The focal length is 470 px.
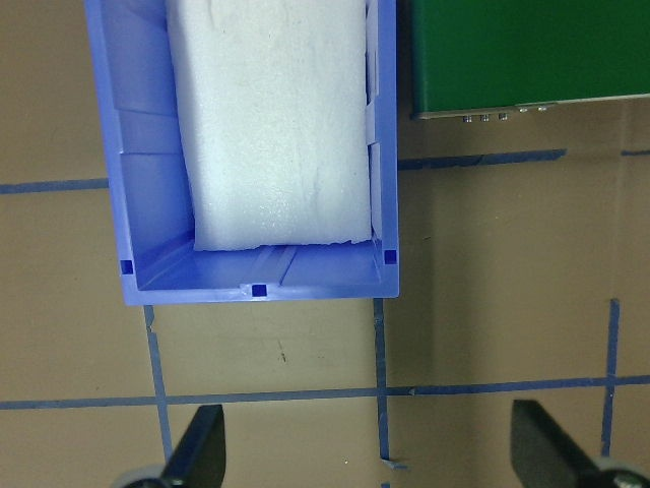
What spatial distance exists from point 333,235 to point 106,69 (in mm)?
220

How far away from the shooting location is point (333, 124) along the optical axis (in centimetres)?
40.9

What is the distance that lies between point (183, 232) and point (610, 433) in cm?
49.0

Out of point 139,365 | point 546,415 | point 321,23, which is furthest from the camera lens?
point 139,365

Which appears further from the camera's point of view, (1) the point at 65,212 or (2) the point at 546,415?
(1) the point at 65,212

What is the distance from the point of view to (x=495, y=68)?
14.17 inches

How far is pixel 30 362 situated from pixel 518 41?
0.561m

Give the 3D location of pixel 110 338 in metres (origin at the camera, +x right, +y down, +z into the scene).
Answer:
(-0.229, 0.097, 0.495)

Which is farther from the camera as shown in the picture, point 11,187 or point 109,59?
point 11,187

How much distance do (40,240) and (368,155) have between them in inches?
13.39

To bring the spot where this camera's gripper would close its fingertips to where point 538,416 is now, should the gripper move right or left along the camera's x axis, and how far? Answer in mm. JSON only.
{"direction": "right", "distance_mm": 47}

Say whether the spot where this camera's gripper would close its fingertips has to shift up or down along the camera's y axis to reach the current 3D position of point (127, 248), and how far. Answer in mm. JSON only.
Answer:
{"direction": "up", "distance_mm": 56}

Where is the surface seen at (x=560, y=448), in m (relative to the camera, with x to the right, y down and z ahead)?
(0.057, 0.050, 0.116)

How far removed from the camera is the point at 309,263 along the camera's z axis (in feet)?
1.279

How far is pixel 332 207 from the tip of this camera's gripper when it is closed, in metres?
0.279

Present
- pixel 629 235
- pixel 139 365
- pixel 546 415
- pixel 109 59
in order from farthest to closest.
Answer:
pixel 139 365
pixel 629 235
pixel 109 59
pixel 546 415

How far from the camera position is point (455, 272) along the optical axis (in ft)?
1.543

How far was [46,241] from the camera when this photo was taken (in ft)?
1.559

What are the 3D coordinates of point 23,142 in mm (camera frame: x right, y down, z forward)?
(-294, -100, 455)

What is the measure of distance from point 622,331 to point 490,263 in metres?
0.156

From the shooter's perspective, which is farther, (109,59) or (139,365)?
(139,365)

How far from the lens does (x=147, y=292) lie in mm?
342

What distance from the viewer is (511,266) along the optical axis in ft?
1.533

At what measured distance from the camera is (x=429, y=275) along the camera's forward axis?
1.546 feet

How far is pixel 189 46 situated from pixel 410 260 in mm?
280

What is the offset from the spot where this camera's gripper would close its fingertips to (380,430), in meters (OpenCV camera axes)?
(0.044, 0.142, 0.349)

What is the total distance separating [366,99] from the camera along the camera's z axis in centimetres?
40.4
